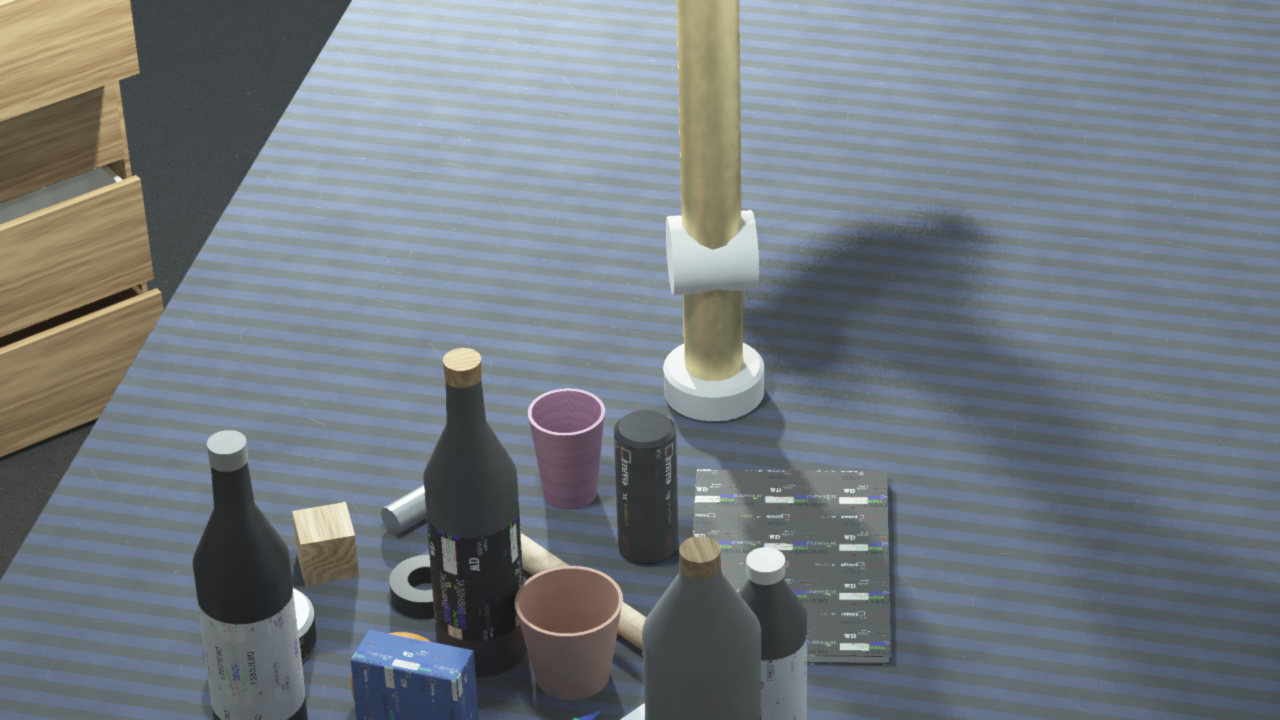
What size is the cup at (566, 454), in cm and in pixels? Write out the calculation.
Physical size ≈ 10.6 cm
Endpoints: (566, 389), (566, 509)
Size in pixels = 509 - 389 = 120 px
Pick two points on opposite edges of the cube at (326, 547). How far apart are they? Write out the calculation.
Physical size ≈ 6.5 cm
Endpoints: (319, 507), (332, 581)
Size in pixels = √((332 - 319)² + (581 - 507)²) = 75 px
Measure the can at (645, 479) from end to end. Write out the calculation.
Physical size ≈ 13.9 cm
Endpoints: (644, 410), (648, 563)
Size in pixels = √((648 - 644)² + (563 - 410)²) = 153 px
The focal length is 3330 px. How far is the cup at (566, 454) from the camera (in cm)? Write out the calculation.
Distance from the camera = focal length × physical size / size in pixels = 3330 × 10.6 / 120 = 294.1 cm
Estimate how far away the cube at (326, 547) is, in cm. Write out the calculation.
Distance from the camera = focal length × physical size / size in pixels = 3330 × 6.5 / 75 = 288.6 cm
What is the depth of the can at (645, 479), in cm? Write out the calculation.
Distance from the camera = focal length × physical size / size in pixels = 3330 × 13.9 / 153 = 302.5 cm
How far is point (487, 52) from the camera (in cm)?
359.3
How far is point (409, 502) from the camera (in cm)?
292.7
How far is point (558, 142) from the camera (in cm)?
344.4
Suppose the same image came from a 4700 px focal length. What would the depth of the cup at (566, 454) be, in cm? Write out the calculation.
Distance from the camera = focal length × physical size / size in pixels = 4700 × 10.6 / 120 = 415.2 cm
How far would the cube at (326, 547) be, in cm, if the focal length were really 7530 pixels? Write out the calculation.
Distance from the camera = focal length × physical size / size in pixels = 7530 × 6.5 / 75 = 652.6 cm
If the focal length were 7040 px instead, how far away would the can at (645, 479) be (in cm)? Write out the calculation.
Distance from the camera = focal length × physical size / size in pixels = 7040 × 13.9 / 153 = 639.6 cm
